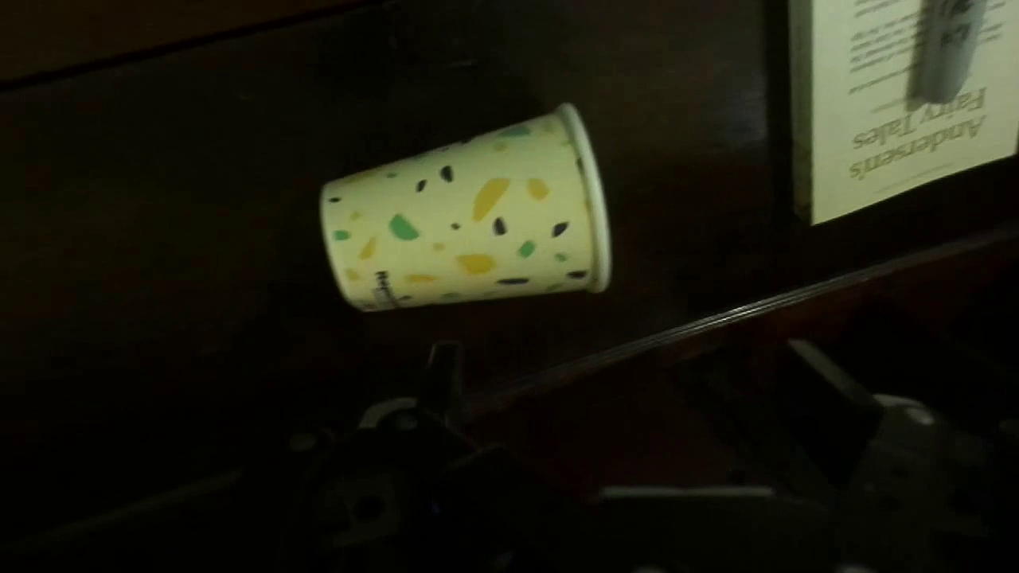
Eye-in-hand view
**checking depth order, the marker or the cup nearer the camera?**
cup

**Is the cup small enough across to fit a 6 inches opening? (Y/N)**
Y

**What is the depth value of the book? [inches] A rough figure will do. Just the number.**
12

